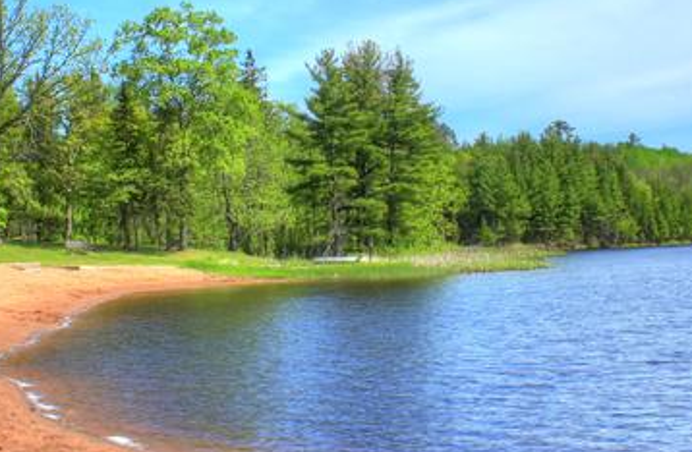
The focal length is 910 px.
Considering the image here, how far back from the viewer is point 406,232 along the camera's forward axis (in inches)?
2884

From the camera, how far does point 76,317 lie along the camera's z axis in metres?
32.1

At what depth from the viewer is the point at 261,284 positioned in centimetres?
5089

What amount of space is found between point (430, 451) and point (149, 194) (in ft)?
173

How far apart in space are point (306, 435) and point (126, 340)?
40.0ft

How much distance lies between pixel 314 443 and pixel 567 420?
436 centimetres

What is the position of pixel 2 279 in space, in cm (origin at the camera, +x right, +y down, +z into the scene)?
(-1459, 224, 3863)

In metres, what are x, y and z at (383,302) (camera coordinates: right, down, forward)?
(1.63, 3.29, 40.36)

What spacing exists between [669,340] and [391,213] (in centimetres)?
4680

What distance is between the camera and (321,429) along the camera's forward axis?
15106 mm

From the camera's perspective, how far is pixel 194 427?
49.5 feet

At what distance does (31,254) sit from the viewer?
51.0 m

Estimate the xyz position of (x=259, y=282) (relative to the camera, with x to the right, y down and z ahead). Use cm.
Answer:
(-491, 319, 5207)

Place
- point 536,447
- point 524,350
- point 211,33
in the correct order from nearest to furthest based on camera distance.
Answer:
1. point 536,447
2. point 524,350
3. point 211,33

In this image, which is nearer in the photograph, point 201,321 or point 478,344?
point 478,344

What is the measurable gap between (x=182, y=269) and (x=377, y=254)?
21.5 meters

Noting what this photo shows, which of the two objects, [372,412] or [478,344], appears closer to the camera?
[372,412]

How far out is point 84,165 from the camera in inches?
2537

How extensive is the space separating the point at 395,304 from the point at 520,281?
18.2 metres

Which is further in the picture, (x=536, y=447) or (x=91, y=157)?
(x=91, y=157)

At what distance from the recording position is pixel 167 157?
5997cm

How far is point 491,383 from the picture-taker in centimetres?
1910

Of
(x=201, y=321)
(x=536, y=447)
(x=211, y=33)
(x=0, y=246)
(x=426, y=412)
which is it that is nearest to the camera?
(x=536, y=447)
